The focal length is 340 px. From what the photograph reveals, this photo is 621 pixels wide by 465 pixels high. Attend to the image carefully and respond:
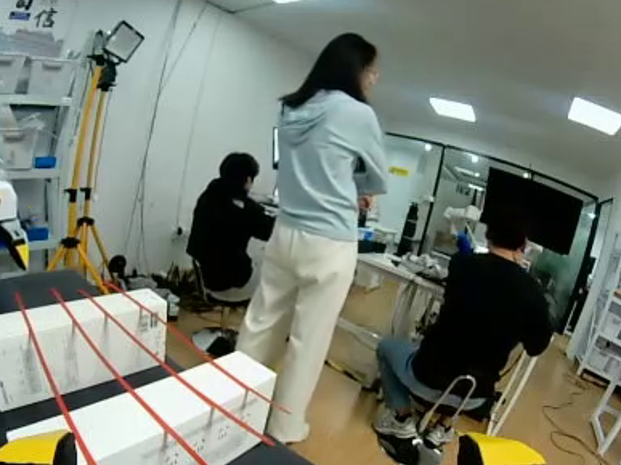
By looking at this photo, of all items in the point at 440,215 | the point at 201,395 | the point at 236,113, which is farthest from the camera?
the point at 440,215

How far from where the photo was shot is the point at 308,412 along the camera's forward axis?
5.083 feet

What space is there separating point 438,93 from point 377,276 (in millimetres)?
2520

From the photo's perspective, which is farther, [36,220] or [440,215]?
[440,215]

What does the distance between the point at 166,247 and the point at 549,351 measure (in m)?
4.55

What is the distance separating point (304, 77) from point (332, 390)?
3.54 meters

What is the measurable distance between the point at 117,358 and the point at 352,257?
0.85 meters

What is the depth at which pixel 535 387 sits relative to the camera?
7.585ft

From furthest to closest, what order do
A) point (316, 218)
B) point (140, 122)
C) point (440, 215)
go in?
point (440, 215), point (140, 122), point (316, 218)

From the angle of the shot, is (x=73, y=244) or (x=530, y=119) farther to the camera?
(x=530, y=119)

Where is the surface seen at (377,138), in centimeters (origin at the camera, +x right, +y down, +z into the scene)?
(22.8, -31.8, 109.3)

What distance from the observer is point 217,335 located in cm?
194.2

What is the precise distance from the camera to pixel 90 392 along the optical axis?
0.35 meters

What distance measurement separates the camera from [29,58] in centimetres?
118.6

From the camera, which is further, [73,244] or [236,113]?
[236,113]

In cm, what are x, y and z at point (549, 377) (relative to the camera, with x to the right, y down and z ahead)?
(248.4, 128.9, 255.7)

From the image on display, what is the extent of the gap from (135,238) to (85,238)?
664 mm

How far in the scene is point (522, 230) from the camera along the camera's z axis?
1208mm

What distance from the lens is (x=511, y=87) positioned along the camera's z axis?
2.81 meters

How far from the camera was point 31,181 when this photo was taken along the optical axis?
1.68 m

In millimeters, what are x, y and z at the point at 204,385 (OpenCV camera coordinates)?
(-102, 148, 294)

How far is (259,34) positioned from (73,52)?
1.96 m

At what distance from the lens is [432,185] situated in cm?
575.3
